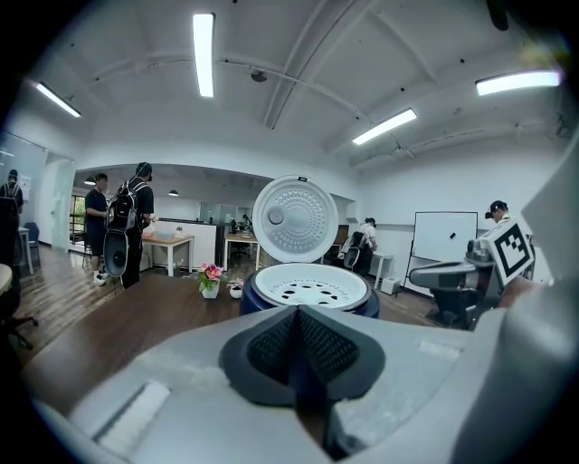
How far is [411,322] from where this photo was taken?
42.4 cm

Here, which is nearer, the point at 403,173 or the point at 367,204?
the point at 403,173

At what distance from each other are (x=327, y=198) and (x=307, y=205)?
71mm

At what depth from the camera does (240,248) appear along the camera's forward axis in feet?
13.800

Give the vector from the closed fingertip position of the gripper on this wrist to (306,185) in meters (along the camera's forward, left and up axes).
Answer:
(0.297, -0.024, 0.213)

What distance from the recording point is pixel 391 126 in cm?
148.7

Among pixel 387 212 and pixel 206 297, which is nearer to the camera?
pixel 206 297

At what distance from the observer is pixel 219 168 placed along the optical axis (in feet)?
7.772

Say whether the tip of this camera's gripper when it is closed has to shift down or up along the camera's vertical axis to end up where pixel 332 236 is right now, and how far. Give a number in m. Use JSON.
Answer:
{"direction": "up", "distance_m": 0.057}

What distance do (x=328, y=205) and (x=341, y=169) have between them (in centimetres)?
368.8

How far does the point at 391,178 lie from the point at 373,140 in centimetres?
100.0

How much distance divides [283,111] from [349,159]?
2.299m

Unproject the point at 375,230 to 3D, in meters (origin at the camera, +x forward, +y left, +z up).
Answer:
(3.291, -2.090, 0.172)

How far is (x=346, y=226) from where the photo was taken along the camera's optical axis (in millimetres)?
4142

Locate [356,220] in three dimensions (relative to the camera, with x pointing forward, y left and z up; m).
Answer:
(3.689, -1.731, 0.469)

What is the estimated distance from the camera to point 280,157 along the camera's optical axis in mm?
2818

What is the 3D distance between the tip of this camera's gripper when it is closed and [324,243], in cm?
34.0

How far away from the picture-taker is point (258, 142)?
2594mm

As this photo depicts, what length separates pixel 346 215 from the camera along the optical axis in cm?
406.9

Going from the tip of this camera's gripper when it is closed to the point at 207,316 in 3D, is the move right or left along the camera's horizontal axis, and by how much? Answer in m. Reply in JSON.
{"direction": "left", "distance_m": 0.316}

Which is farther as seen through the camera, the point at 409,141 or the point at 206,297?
the point at 409,141

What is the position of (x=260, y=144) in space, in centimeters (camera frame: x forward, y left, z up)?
(261.9, 78.0, 202.7)

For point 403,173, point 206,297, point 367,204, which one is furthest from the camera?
point 367,204

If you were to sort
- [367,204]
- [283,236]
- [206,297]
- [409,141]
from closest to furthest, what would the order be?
[283,236], [206,297], [409,141], [367,204]

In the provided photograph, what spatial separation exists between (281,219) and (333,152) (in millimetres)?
3623

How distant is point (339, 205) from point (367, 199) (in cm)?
107.9

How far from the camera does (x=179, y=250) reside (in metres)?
2.136
